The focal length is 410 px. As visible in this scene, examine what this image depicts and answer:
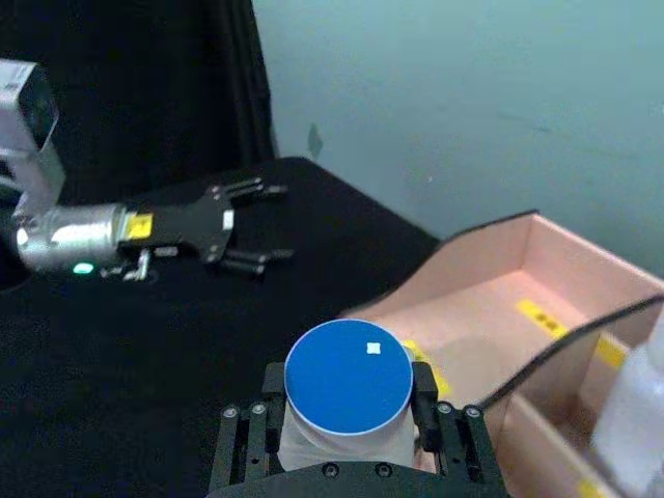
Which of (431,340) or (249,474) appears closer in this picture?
(249,474)

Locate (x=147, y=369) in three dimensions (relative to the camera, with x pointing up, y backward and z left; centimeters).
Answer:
(-12.0, -40.4, 18.1)

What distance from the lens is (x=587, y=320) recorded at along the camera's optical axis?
0.297m

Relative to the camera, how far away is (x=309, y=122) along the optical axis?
0.803 m

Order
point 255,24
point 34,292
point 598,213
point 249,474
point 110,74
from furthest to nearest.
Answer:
point 255,24, point 110,74, point 34,292, point 598,213, point 249,474

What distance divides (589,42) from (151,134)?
2.636 feet

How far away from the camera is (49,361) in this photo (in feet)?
1.390

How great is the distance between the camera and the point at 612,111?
0.315 metres

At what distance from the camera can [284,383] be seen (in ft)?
0.480

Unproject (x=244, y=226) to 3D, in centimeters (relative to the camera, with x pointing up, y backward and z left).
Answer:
(3.5, -63.5, 13.2)

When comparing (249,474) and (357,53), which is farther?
(357,53)

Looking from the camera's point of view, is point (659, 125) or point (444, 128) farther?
point (444, 128)

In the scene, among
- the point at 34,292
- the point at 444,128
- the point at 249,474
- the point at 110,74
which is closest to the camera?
the point at 249,474

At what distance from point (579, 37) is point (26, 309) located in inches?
25.52

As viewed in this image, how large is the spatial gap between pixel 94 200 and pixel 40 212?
23.99 inches

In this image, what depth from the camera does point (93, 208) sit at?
0.357m

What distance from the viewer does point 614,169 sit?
328 millimetres

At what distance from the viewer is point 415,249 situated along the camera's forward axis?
0.547 metres

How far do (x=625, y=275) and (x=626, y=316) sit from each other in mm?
44

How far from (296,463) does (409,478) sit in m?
0.062

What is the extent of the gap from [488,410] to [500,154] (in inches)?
11.39

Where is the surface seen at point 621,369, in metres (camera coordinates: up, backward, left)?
(-0.053, -0.178, -0.129)

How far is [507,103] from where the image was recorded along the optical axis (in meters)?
0.394
